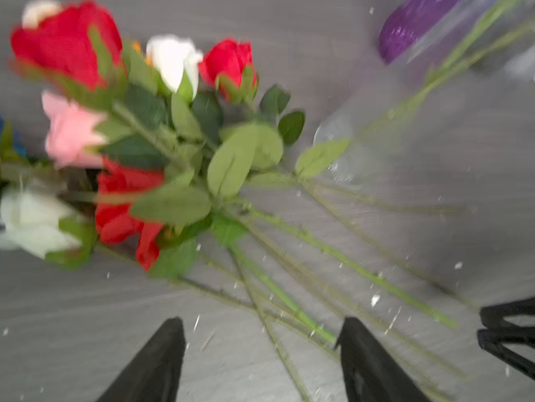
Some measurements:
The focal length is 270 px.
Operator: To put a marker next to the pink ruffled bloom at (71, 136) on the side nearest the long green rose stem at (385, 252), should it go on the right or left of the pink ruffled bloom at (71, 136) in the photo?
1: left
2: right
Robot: 2
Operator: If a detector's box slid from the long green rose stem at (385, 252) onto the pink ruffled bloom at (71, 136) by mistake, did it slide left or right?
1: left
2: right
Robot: 1
